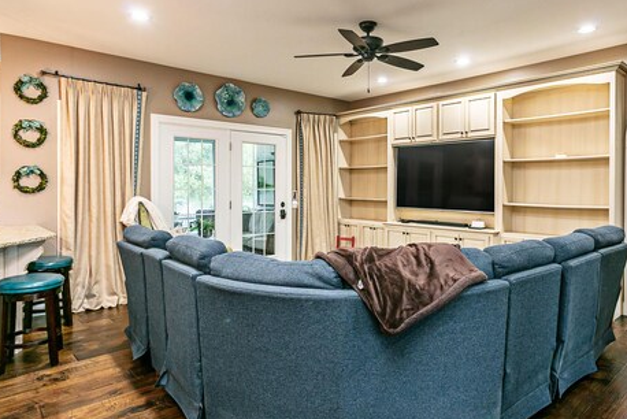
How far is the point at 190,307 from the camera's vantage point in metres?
2.21

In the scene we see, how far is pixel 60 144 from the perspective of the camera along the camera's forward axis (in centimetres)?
437

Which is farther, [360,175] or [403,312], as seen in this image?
[360,175]

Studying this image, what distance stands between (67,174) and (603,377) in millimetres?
5100

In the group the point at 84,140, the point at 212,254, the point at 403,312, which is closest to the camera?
the point at 403,312

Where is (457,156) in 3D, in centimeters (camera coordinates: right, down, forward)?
(190, -69, 501)

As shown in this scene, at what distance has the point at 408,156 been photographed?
5.67m

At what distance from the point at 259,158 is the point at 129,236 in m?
2.90

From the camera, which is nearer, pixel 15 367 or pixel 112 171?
pixel 15 367

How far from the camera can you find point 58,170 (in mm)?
4414

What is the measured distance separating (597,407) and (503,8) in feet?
9.73

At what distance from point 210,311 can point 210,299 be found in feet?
0.22

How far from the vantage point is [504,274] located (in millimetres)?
1991

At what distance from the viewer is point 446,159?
514 cm

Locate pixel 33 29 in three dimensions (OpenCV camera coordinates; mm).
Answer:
(-2628, -1717, 3977)

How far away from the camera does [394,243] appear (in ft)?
18.8

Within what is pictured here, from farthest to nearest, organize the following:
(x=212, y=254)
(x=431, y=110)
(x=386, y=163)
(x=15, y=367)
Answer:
(x=386, y=163) → (x=431, y=110) → (x=15, y=367) → (x=212, y=254)

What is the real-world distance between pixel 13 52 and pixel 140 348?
10.6 feet

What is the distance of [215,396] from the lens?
212cm

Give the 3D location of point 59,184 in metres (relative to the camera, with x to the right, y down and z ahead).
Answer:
(-2.61, -0.28, 4.41)

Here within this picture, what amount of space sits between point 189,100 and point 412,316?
4.42 meters

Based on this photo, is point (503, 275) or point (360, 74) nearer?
point (503, 275)

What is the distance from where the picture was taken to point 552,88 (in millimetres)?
4205
